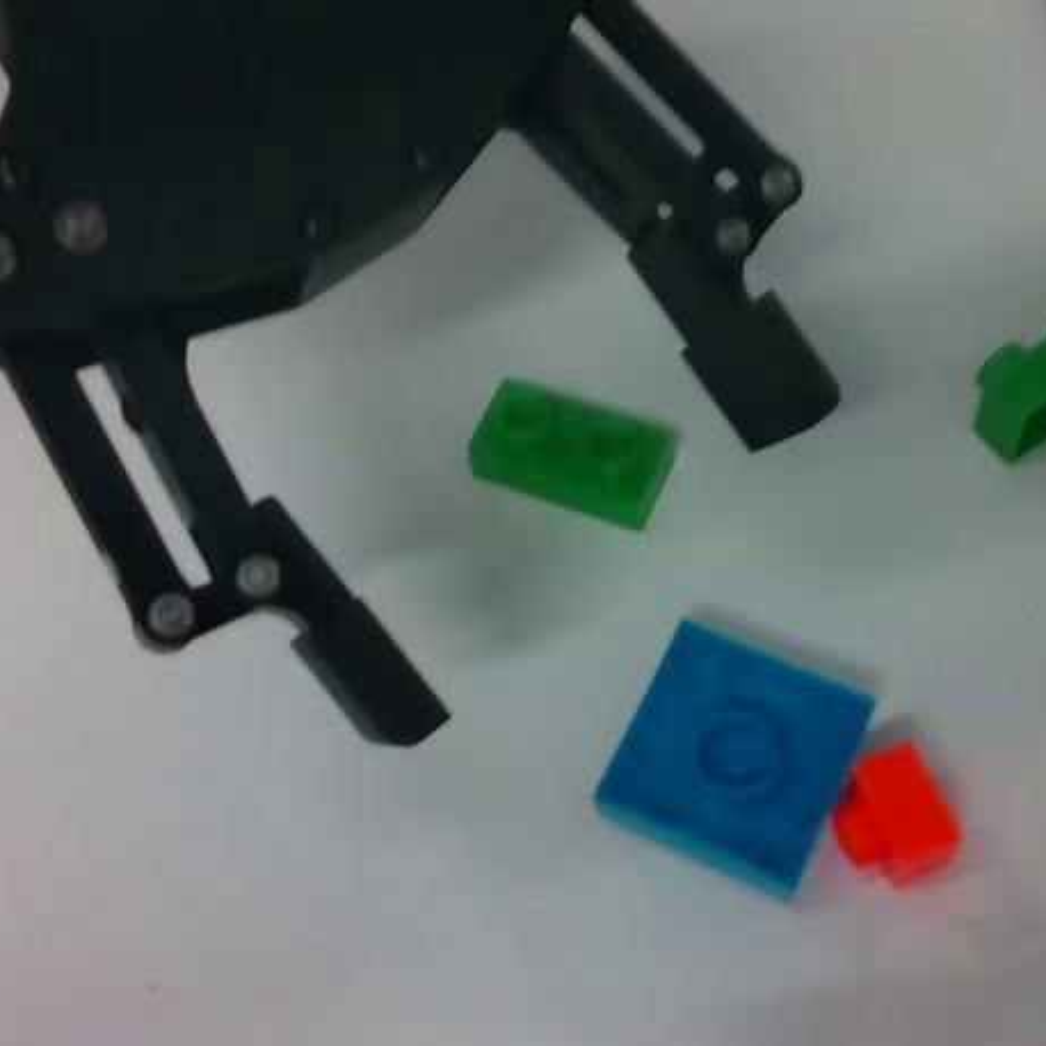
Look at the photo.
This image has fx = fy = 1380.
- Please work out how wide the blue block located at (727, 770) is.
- Around 1.2in across.
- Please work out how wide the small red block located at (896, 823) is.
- Around 0.6in across.
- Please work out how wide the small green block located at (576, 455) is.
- Around 0.7in across.
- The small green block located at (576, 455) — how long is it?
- It's 1.3in long.
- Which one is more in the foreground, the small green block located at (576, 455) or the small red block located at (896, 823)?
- The small red block is closer.
